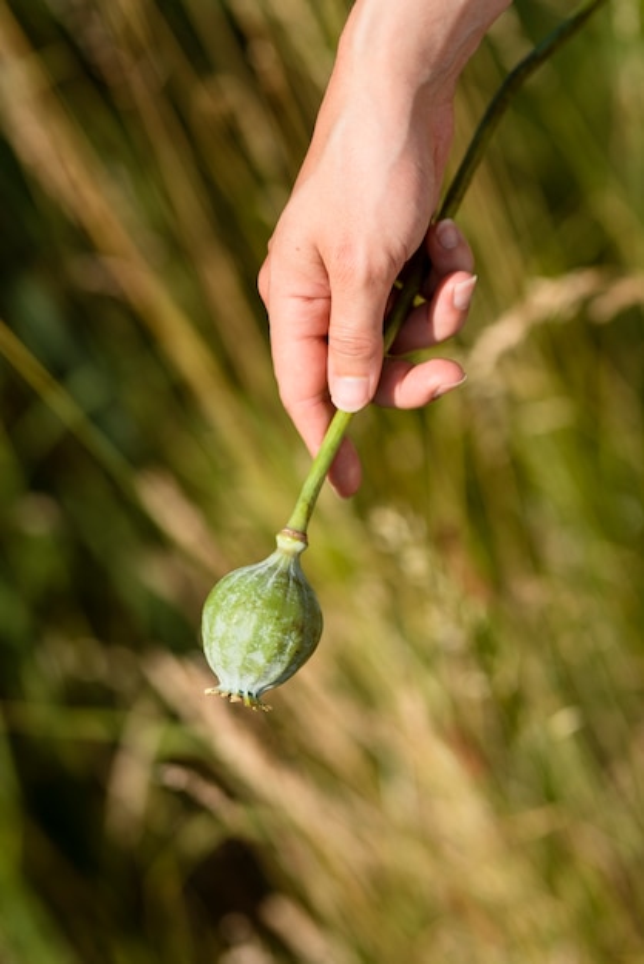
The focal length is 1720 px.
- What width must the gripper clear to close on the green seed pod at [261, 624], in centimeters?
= 4.0
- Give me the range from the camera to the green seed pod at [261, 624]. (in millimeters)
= 580
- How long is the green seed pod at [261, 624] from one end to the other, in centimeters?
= 6.1
